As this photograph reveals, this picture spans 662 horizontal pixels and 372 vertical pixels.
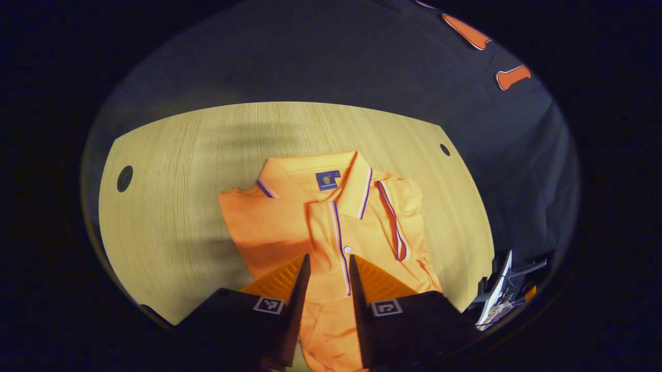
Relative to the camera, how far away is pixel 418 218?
0.854 feet

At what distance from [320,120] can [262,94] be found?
0.440ft

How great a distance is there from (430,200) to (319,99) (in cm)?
34.3

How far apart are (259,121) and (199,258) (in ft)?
0.88

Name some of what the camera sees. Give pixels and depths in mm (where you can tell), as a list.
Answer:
- wooden table (171, 155)
- orange polo shirt (279, 233): 195 mm

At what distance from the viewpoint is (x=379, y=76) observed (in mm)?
247

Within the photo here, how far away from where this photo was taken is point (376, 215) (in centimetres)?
24.9

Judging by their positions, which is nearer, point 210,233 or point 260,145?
point 210,233

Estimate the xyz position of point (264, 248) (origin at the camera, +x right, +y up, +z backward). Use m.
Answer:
(-0.082, -0.082, -0.181)

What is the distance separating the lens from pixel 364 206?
244 millimetres

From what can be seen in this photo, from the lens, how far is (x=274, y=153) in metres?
0.25

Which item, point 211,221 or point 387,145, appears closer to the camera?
point 211,221

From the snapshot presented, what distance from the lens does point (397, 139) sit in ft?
1.17

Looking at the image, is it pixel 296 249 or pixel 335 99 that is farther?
pixel 335 99

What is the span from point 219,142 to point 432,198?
0.43m

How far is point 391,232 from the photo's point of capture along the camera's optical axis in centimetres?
24.1

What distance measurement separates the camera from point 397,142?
1.158 ft

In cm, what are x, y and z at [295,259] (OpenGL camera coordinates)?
(-3.2, -7.3, -13.9)
